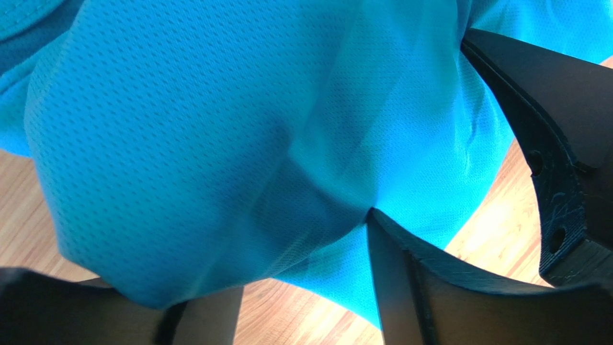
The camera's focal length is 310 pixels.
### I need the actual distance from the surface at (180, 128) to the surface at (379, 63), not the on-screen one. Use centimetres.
7.8 centimetres.

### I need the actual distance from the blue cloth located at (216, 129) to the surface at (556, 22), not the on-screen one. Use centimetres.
20.0 centimetres.

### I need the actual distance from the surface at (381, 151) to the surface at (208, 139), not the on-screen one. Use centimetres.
7.9 centimetres.

